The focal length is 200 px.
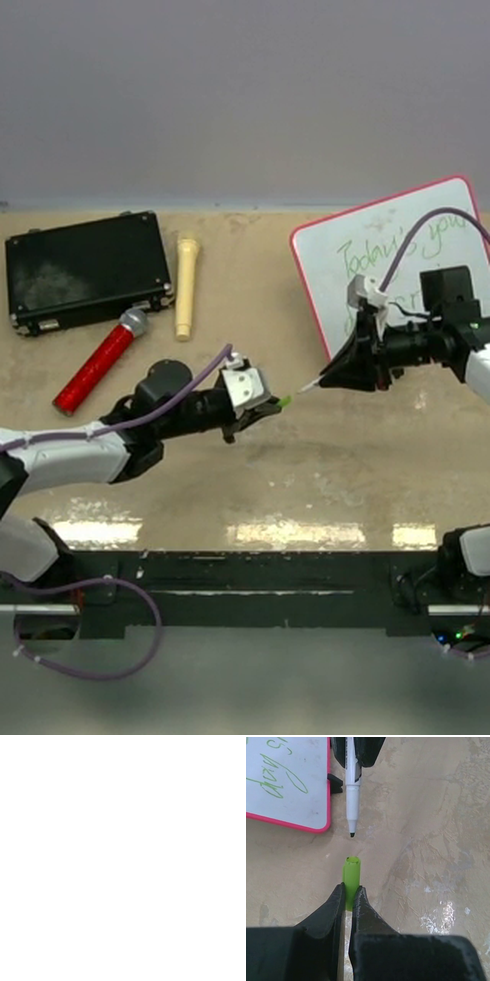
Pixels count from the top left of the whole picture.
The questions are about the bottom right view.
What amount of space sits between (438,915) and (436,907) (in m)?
0.011

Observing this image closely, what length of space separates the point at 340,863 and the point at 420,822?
0.476 ft

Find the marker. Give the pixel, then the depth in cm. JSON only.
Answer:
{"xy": [353, 793], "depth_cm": 12.0}

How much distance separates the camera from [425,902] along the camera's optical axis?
25.9 centimetres

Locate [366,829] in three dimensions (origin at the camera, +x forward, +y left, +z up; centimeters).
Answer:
(32.5, 0.2, 4.9)

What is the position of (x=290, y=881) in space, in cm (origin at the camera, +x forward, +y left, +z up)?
(28.6, 11.4, -3.2)

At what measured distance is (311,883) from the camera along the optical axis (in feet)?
0.928

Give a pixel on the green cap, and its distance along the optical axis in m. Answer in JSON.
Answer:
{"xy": [351, 874], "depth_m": 0.135}

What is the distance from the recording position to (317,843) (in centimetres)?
31.8

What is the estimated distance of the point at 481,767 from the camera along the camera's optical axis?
38.2cm

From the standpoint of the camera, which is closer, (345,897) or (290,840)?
(345,897)

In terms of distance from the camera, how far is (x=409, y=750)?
16.65 inches

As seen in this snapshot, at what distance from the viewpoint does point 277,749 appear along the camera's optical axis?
1.054 ft

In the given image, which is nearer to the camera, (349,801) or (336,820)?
(349,801)

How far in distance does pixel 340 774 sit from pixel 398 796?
132 millimetres

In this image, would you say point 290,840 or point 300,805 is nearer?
point 300,805

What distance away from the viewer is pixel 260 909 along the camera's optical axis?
0.268 metres

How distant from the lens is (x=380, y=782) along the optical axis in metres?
0.379

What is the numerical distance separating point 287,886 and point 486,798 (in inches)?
13.96
